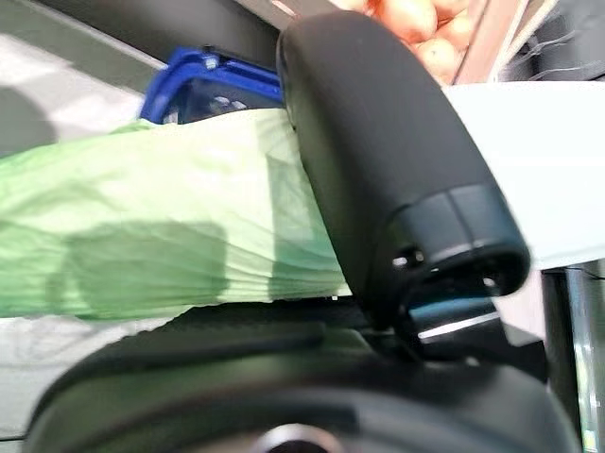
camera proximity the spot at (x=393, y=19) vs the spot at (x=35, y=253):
The spot at (x=35, y=253)
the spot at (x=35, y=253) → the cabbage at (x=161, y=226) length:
4 centimetres
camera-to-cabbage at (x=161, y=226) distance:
10 centimetres
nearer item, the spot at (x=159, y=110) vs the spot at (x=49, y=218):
The spot at (x=49, y=218)
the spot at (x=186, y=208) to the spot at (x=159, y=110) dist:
34 centimetres
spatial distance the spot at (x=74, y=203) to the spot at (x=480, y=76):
47 centimetres
